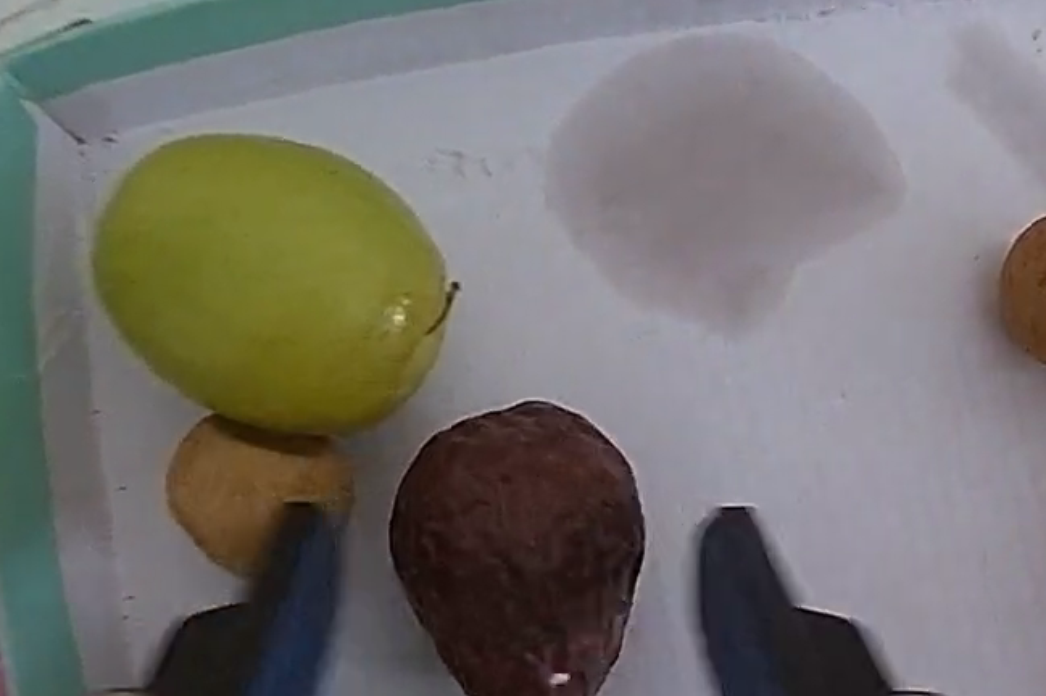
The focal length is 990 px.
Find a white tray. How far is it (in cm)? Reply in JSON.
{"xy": [1040, 53], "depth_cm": 17.1}
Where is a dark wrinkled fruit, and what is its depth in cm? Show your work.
Position in the image: (521, 511)
Endpoints: (409, 601), (644, 537)
Size in the image = sqrt((644 - 409)^2 + (601 - 537)^2) = 244 px
True size: about 3.2 cm
Distance = focal length * true size / size in the image = 990 * 3.2 / 244 = 13.0 cm
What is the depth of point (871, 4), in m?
0.171
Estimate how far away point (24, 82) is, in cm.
13.8
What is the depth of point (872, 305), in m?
0.157
